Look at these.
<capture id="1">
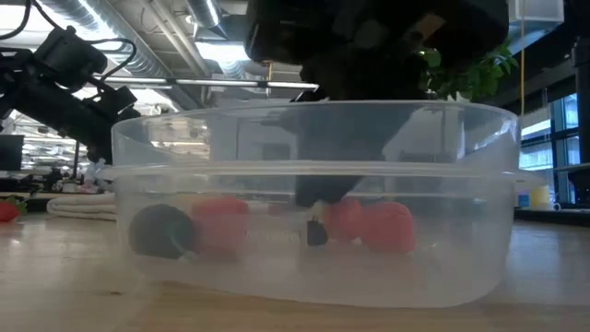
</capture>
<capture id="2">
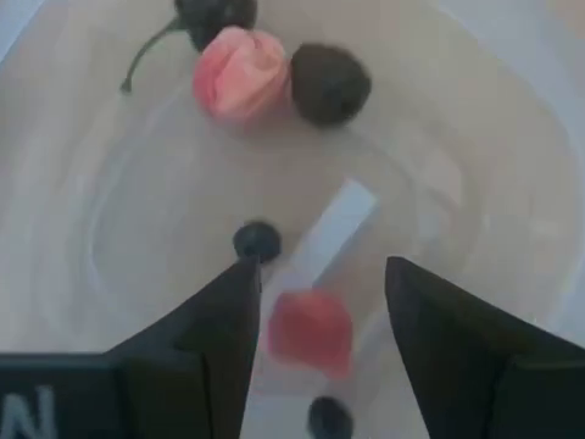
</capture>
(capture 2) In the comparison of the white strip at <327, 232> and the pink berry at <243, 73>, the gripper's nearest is the white strip.
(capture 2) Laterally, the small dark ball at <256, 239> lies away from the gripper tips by 0.8 inches to the left.
